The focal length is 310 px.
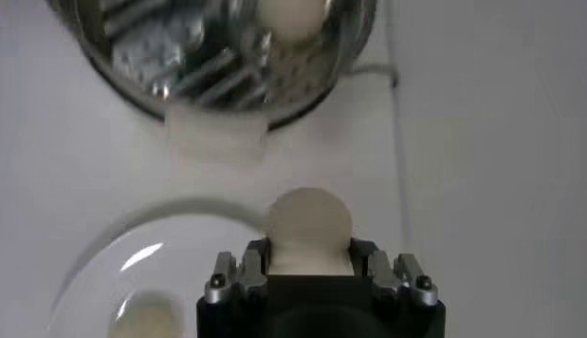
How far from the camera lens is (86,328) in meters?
0.387

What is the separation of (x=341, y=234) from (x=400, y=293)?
0.075 metres

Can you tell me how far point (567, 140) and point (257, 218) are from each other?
38.0 cm

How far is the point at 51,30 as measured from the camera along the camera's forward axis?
45.1 centimetres

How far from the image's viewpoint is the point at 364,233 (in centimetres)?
52.1

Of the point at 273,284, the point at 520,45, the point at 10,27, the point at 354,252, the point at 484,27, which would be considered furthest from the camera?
the point at 10,27

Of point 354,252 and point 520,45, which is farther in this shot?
point 520,45

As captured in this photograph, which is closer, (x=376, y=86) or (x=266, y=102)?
(x=266, y=102)

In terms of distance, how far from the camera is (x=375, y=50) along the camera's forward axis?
59.8 cm

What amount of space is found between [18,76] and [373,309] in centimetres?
54.1

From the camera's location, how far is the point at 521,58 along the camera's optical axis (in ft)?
1.092

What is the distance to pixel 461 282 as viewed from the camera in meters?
0.405

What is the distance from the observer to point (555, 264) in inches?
11.62

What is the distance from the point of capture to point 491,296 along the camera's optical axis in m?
0.361

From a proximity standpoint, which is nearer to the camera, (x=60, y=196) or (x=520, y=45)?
(x=520, y=45)

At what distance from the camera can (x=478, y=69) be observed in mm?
386

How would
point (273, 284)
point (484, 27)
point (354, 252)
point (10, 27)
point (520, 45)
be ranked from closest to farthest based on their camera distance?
1. point (273, 284)
2. point (354, 252)
3. point (520, 45)
4. point (484, 27)
5. point (10, 27)

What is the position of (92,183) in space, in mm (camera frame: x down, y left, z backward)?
(20, 278, -427)

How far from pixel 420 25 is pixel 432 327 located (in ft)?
1.624

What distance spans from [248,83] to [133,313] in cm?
33.3

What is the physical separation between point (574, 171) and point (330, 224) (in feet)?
0.791

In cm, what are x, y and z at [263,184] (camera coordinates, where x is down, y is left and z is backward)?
(2.5, 4.8, -49.0)

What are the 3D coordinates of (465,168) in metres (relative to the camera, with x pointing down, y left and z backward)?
(-0.001, -0.225, -0.404)
